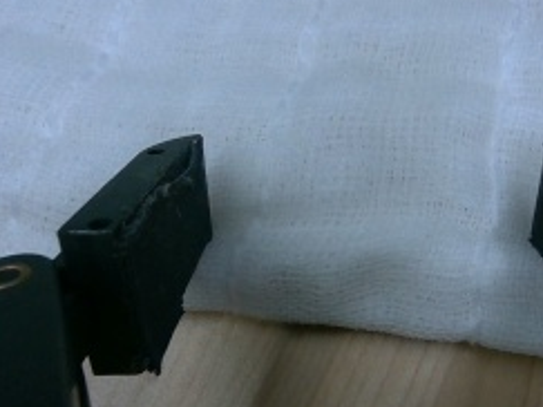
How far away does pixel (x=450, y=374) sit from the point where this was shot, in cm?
Somewhere near 9.6 centimetres.
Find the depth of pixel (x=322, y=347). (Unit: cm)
I'd say 10.3 centimetres.
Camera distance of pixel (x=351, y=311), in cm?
That's 9.6 centimetres.
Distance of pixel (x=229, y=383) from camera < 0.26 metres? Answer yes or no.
yes
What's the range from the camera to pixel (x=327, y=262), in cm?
It's roughly 9.2 centimetres from the lens.
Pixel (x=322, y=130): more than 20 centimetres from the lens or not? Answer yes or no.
no
